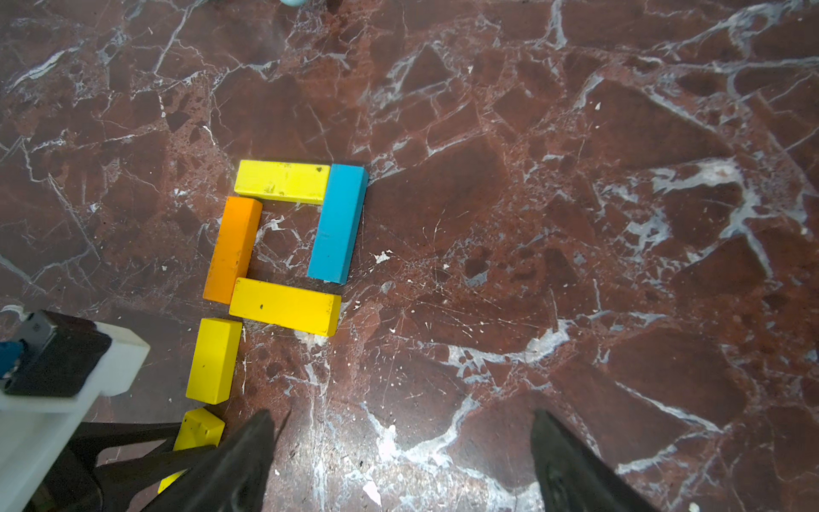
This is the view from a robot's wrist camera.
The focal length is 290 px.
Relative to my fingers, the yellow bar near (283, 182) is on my left.
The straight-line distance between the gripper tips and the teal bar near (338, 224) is sixteen centimetres.
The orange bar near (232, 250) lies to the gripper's left.
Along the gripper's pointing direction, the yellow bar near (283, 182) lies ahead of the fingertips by nineteen centimetres.
